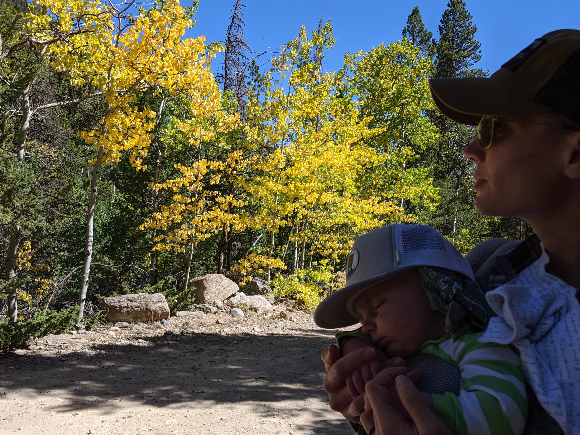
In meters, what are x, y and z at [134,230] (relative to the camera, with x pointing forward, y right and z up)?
(14.07, -4.49, -0.36)

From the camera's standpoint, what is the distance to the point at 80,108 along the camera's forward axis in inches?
383

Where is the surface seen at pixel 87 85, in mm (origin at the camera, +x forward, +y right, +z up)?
(16026, -6765, 4418)

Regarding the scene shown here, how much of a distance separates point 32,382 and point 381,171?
11.4m

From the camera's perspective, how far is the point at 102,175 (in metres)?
24.2

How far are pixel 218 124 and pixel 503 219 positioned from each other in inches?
729

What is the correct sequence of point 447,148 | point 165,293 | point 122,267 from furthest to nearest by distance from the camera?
1. point 447,148
2. point 122,267
3. point 165,293

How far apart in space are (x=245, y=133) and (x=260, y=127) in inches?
30.6

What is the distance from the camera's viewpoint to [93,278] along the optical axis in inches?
589

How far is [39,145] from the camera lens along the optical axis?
14.2m

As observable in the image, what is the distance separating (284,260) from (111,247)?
18.1ft

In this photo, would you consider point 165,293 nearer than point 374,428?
No

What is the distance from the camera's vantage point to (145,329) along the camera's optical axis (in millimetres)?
8510

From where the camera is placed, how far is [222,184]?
13.8 m

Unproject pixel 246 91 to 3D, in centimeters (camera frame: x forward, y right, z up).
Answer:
(1255, -111, 323)

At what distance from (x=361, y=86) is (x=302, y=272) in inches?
323

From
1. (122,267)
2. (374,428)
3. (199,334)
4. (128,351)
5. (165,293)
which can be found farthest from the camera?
(122,267)

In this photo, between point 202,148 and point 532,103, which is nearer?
point 532,103

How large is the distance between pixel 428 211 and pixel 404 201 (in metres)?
1.21

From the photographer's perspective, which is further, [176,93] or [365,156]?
[365,156]

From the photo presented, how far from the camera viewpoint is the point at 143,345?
7558 millimetres

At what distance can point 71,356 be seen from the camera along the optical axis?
663 centimetres

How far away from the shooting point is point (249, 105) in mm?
10648
